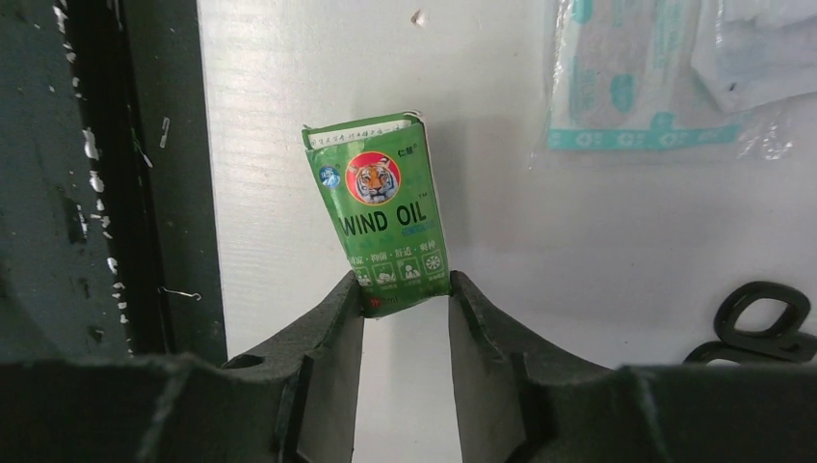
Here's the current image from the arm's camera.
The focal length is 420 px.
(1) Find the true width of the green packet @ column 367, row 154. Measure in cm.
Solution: 3.0 centimeters.
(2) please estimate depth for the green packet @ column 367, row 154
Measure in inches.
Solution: 4.3 inches.
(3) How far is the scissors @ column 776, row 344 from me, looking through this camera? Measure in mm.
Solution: 173 millimeters.
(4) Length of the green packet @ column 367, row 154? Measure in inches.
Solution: 2.2 inches.
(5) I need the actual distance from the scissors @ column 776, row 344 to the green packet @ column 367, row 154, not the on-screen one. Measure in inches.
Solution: 7.5 inches.
